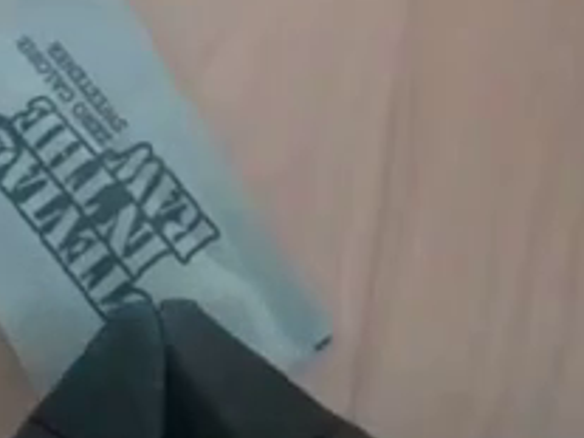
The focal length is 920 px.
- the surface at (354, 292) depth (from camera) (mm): 111
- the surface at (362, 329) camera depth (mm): 110
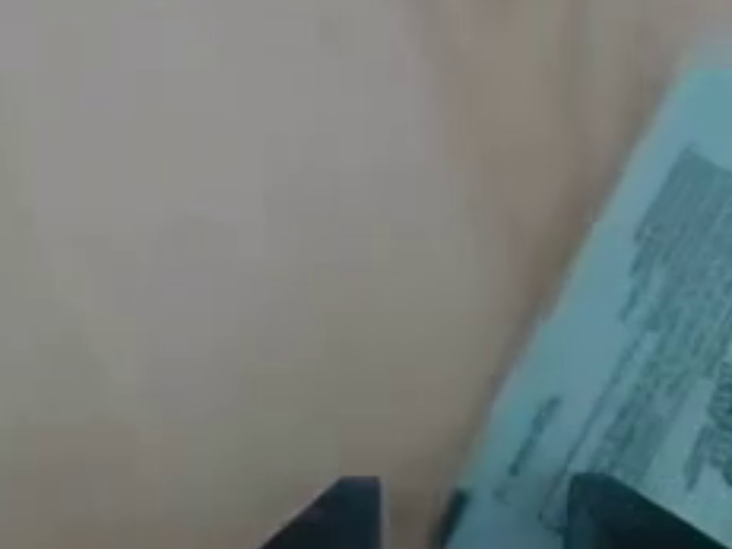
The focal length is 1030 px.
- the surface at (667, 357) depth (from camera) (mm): 113
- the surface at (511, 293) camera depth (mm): 114
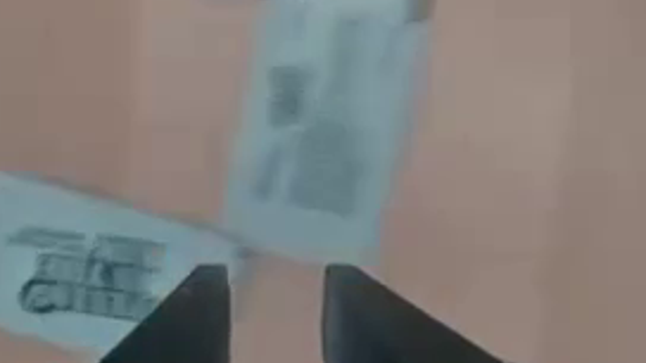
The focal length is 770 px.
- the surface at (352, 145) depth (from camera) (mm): 173
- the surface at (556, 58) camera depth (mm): 175
